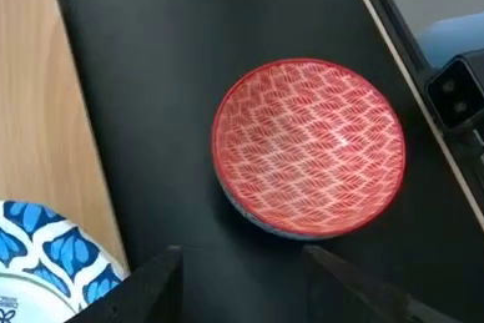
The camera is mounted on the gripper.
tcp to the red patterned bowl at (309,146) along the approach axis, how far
20cm
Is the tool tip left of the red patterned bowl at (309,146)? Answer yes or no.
yes
